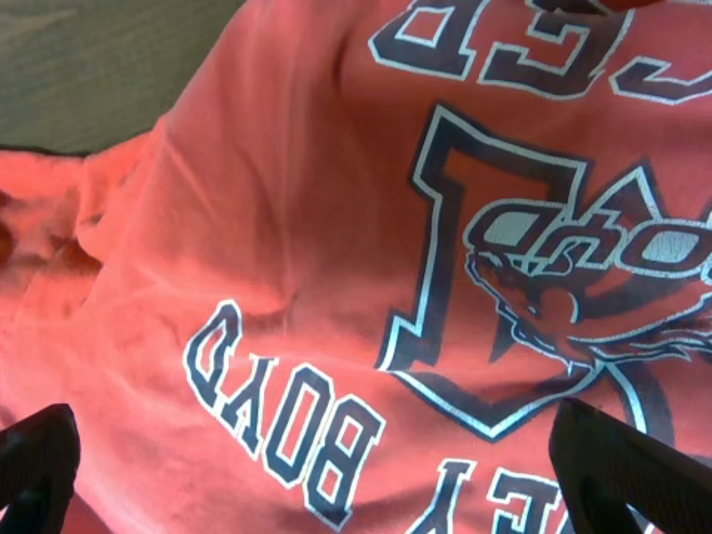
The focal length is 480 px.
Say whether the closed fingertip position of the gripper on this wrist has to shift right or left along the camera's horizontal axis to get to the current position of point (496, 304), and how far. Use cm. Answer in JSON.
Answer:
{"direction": "right", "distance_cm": 5.6}

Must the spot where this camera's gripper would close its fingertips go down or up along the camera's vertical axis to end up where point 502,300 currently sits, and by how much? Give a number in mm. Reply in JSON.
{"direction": "up", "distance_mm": 23}

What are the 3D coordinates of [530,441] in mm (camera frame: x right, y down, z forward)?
(58, 59, 168)

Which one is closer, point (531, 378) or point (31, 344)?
point (531, 378)

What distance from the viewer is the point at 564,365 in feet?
0.55

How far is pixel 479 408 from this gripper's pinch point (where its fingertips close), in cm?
9.3

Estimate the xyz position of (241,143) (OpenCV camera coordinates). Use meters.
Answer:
(-0.041, -0.044, 0.167)

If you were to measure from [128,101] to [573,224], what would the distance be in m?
0.17

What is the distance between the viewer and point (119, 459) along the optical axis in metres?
0.19

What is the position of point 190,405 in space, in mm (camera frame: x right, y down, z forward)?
(-63, 53, 178)

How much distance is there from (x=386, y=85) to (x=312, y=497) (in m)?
0.15

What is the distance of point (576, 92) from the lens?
0.535 ft

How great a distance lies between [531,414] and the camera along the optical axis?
16.8 centimetres

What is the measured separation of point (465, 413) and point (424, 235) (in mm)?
63

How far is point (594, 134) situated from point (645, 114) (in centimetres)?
1.6

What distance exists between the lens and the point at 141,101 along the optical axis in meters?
0.19

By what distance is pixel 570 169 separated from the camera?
6.48 inches

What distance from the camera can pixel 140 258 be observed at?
17.4cm

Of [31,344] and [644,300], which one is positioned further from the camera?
[31,344]

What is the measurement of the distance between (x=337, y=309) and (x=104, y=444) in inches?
4.45

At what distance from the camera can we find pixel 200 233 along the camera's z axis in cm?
16.9

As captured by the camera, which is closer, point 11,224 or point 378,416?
point 378,416

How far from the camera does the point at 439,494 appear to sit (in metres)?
0.17

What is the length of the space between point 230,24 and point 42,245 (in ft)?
0.39

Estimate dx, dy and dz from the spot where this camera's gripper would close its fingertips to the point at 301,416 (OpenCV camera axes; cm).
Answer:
(-1.1, 2.0, 8.1)
